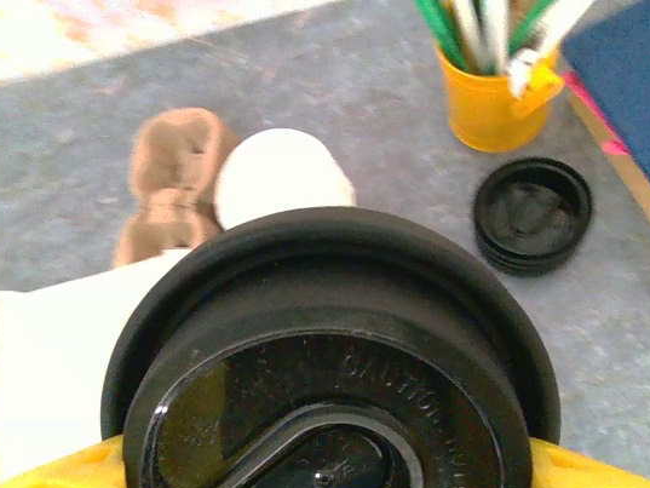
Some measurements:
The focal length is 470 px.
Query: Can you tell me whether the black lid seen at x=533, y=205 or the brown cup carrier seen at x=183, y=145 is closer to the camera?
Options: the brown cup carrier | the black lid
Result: the black lid
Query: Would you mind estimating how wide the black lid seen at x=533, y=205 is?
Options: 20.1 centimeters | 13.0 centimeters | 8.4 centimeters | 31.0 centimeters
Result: 8.4 centimeters
